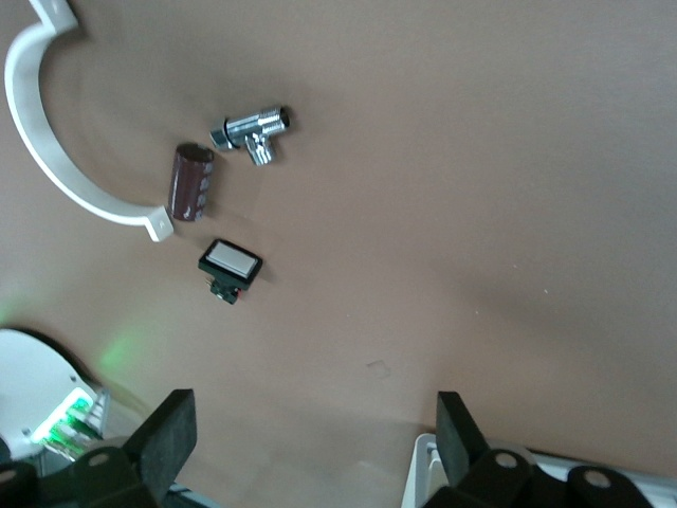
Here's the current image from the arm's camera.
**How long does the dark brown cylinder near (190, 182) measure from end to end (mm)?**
~66 millimeters

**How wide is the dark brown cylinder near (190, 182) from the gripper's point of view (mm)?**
~29 millimeters

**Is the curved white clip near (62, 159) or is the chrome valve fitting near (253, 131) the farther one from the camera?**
The curved white clip

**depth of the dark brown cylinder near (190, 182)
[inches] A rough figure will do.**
~13 inches

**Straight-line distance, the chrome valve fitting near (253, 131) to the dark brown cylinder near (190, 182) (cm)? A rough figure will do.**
~7 centimeters

